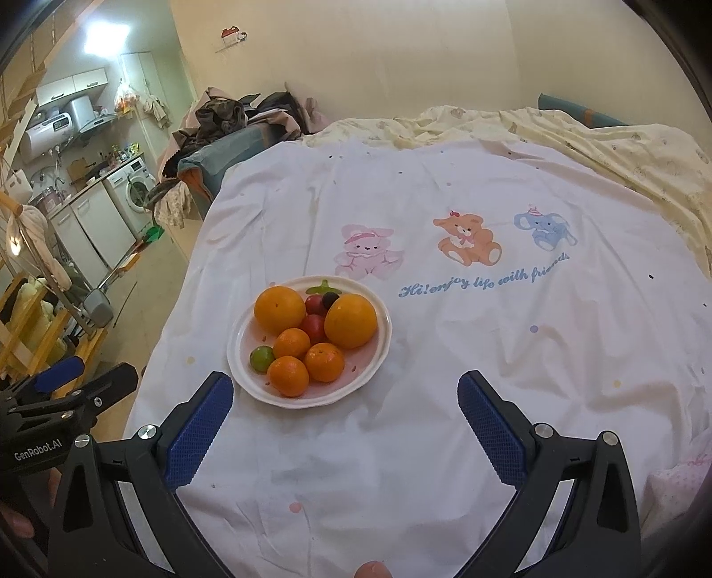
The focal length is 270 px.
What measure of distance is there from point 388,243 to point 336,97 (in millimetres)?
1366

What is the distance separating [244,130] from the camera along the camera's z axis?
0.719m

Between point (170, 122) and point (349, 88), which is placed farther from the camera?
point (170, 122)

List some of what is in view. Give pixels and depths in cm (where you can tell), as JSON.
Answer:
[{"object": "cream blanket", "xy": [623, 147]}, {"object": "white plate", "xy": [383, 351], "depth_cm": 27.8}]

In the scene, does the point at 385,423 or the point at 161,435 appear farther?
the point at 385,423

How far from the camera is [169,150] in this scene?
69.4cm

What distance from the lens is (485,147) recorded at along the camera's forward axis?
2.241ft

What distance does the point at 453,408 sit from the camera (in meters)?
0.224

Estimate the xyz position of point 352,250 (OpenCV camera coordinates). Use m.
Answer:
(0.011, -0.073, 0.438)

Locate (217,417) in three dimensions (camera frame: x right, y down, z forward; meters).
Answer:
(-0.051, 0.048, 0.093)

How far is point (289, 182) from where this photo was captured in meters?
0.674

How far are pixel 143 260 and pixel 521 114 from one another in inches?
107.86

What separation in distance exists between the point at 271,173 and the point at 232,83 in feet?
3.952

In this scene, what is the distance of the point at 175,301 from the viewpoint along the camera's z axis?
1.288 metres

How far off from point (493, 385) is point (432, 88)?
1.681 metres

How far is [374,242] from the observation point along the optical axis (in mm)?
441

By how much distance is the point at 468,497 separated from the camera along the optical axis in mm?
153

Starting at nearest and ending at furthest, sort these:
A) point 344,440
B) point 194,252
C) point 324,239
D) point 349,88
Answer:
point 344,440
point 324,239
point 194,252
point 349,88
